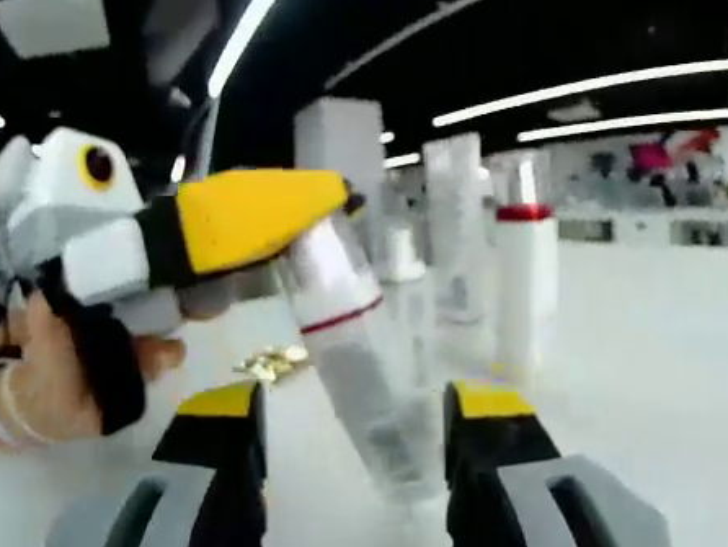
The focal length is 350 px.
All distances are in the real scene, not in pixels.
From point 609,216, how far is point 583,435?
235.6 cm

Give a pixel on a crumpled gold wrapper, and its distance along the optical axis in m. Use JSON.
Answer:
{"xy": [268, 363], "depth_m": 0.303}

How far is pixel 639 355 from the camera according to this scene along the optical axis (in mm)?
220

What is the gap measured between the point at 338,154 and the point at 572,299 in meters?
3.856

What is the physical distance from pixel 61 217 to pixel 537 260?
271 mm

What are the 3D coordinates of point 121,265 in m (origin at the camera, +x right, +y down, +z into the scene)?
(-0.074, 0.000, 0.088)

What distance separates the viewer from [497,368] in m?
0.247

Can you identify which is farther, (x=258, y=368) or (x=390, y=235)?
(x=258, y=368)

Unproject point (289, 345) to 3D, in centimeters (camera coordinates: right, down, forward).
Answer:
(-7.7, 7.6, 35.3)

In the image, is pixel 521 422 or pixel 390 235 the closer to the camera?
pixel 521 422

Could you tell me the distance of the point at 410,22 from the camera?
264.9cm

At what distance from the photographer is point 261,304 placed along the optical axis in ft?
1.693

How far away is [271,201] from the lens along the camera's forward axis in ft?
0.299

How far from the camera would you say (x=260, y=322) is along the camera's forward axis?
43.1 cm

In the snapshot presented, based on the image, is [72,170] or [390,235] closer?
[72,170]

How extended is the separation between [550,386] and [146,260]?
0.253m

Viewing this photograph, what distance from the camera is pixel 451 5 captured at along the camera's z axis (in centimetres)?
221.5

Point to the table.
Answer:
(688, 350)

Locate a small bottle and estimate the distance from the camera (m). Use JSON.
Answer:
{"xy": [402, 253], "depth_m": 0.237}

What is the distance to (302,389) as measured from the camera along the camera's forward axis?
0.851 feet
